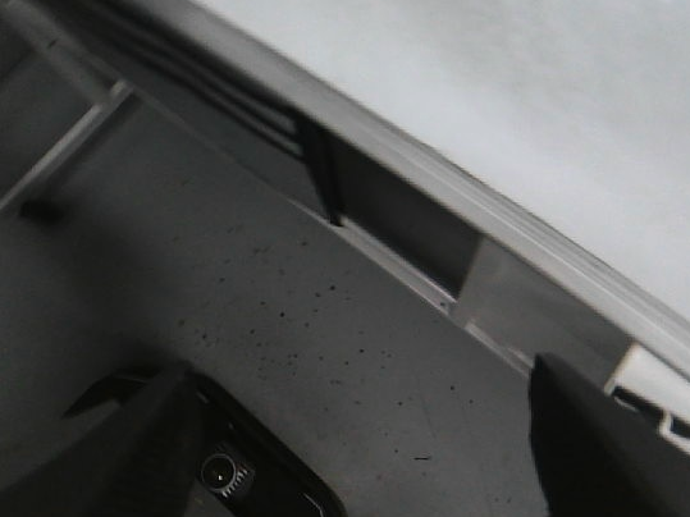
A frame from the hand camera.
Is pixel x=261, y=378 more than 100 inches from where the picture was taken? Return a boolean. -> False
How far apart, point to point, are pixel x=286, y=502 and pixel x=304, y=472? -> It's about 8.8 centimetres.
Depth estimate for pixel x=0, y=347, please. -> It's roughly 113.5 centimetres from the lens.
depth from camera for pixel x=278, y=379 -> 107.6 centimetres.
